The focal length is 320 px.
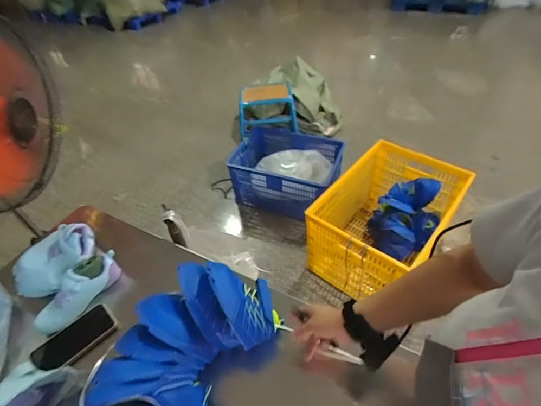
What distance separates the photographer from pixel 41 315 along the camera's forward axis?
646 millimetres

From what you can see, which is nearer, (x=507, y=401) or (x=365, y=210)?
(x=507, y=401)

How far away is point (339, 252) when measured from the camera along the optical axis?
134.6cm

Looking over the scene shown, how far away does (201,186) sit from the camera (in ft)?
6.89

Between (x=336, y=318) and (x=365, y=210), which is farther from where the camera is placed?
(x=365, y=210)

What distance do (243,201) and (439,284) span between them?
5.295 ft

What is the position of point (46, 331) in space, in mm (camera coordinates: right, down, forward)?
(-463, 265, 656)

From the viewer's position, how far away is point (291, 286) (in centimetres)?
156.7

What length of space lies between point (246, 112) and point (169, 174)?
2.493 feet

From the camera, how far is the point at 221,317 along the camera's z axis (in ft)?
1.76

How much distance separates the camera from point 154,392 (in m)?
0.46

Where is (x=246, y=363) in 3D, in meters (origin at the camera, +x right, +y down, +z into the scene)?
(-0.050, 0.332, 0.655)

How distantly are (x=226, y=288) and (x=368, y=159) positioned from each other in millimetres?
1264

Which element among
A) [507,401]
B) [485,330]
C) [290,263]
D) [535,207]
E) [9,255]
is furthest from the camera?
[9,255]

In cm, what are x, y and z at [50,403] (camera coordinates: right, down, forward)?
(-39.7, 36.2, 57.3)

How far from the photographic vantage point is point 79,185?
7.503ft

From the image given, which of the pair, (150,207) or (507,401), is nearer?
(507,401)

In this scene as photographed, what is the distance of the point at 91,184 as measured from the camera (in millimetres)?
2225

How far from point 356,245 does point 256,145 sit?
108.1 centimetres

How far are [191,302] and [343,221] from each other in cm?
157.4

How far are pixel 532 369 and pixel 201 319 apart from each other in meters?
0.45

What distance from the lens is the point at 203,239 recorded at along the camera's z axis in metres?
1.09

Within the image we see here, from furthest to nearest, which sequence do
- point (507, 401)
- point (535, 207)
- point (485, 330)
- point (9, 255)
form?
point (9, 255)
point (535, 207)
point (485, 330)
point (507, 401)
